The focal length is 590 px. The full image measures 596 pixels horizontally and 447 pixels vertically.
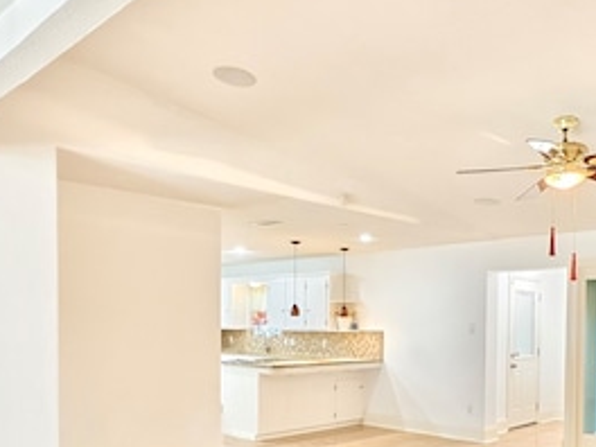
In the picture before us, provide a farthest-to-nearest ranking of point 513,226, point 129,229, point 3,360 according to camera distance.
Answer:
point 513,226, point 129,229, point 3,360

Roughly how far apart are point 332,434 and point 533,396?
2.99 meters

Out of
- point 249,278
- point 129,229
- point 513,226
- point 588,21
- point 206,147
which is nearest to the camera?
point 588,21

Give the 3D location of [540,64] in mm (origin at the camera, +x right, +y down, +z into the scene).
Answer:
(1183, -731, 2916)

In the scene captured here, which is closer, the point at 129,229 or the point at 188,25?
the point at 188,25

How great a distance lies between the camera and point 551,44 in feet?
8.97

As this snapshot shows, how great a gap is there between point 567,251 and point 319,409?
375cm

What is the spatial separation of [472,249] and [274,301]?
13.4 ft

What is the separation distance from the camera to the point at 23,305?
3.70 meters

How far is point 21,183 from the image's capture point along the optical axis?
3.84 meters

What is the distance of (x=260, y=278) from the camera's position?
1067 cm

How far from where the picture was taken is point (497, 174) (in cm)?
446

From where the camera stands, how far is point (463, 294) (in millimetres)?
7279

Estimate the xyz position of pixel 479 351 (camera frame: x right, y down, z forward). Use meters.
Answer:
(2.29, 1.62, 6.99)

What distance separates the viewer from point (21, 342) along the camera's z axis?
3666 mm

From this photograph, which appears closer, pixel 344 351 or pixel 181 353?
pixel 181 353

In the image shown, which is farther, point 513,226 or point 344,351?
point 344,351

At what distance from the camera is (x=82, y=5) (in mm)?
2049

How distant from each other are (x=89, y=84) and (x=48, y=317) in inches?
54.5

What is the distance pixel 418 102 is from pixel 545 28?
95cm

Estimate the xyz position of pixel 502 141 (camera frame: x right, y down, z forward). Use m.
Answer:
(1.36, -0.50, 3.92)

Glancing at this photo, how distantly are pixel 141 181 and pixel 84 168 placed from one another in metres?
0.44

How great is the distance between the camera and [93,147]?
405cm
